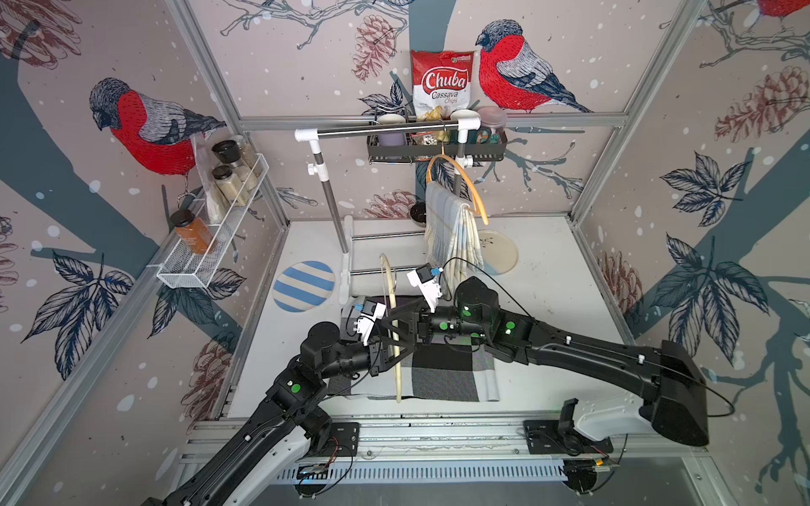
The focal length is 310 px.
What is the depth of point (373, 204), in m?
1.242
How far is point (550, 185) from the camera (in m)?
1.205
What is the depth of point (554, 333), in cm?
51.3
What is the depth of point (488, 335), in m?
0.554
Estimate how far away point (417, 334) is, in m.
0.579
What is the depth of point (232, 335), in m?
0.939
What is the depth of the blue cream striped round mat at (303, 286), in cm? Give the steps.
Edges: (271, 286), (335, 286)
True span ≈ 21.4 cm
Span in pixels = 335 - 271 = 64 px
Distance = focal length × true span / span in pixels = 310 × 21.4 / 64 = 103.7 cm
